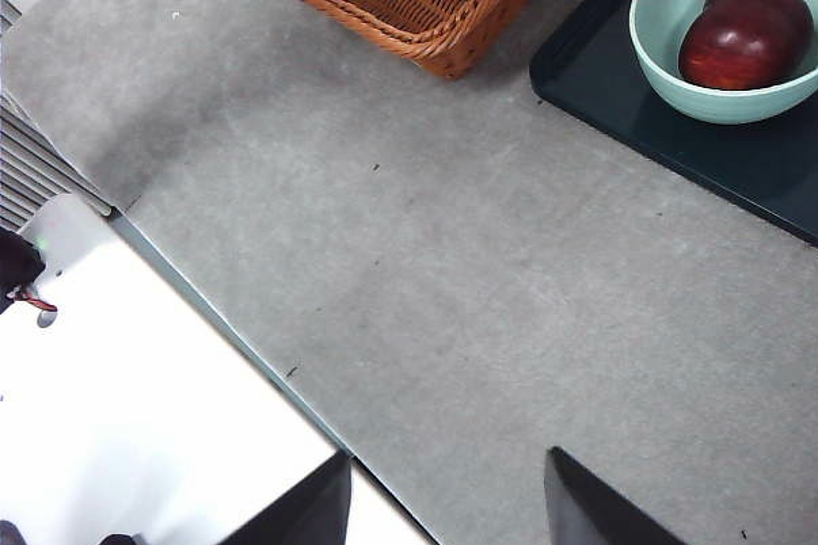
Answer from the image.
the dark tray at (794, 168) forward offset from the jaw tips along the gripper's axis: 9.8 in.
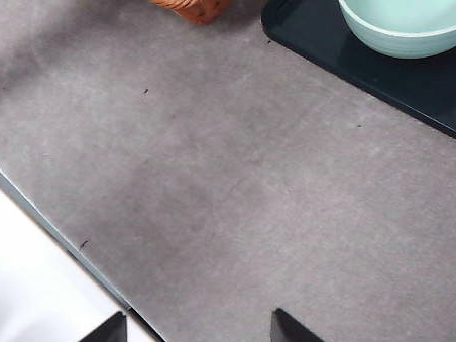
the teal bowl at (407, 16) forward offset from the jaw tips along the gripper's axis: 12.1 in.
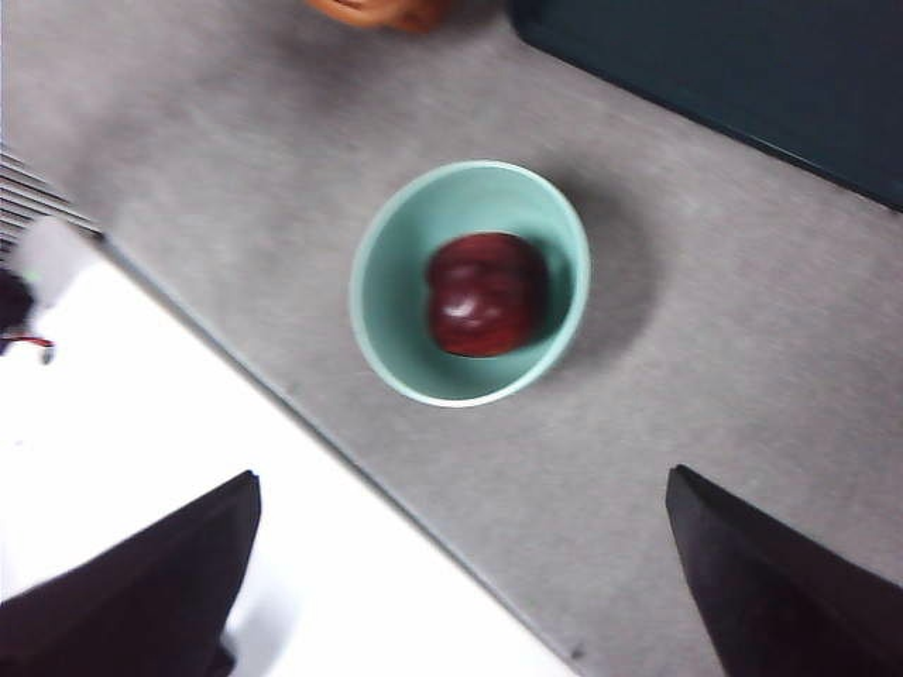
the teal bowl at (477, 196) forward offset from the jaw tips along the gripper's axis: 9.1 in.
